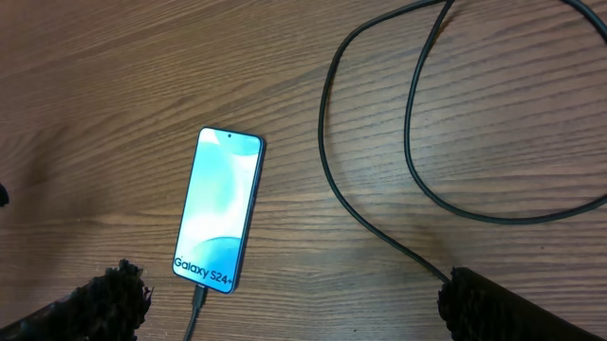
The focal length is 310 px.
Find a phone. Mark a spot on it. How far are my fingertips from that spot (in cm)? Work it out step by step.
Where the fingertips would meet: pixel (300, 281), depth: about 9.5 cm
Phone: pixel (229, 156), depth: about 30.5 cm
Forward = object depth - fingertip depth = 30.5 - 9.5 = 21.0 cm
Right of the fingertips: about -7.1 cm
Down from the fingertips: about -4.7 cm
Total distance = sqrt(forward^2 + right^2 + down^2) = sqrt(21.0^2 + (-7.1)^2 + (-4.7)^2) = 22.7 cm
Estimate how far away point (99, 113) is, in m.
0.374
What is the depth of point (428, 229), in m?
0.255
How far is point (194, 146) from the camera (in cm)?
32.9
